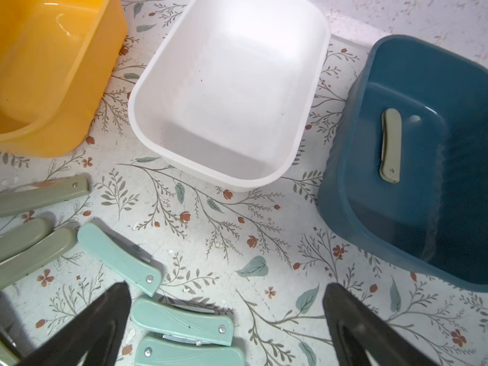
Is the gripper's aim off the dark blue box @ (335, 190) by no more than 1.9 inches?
no
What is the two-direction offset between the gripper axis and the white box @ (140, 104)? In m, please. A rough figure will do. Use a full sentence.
To line the gripper up with the white box @ (140, 104) in its own frame, it should move 0.09 metres to the left and 0.06 metres up.
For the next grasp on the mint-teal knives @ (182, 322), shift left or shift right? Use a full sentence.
Relative to my fingers, the mint-teal knives @ (182, 322) is on my left.
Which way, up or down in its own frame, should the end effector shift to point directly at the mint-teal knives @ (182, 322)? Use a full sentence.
In the end effector's frame, the vertical direction toward the mint-teal knives @ (182, 322) is down.
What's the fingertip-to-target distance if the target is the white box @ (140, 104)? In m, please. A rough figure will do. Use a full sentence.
The gap from the gripper tips to the white box @ (140, 104) is around 0.18 metres.
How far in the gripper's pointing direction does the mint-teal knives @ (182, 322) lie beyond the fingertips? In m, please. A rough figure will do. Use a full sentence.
For the fingertips to be even with the mint-teal knives @ (182, 322), the arm must advance 0.05 metres.
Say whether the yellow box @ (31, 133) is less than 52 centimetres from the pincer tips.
yes
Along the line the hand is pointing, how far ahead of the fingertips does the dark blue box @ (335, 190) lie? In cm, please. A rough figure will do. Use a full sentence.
The fingertips would come level with the dark blue box @ (335, 190) after a forward move of 10 centimetres.
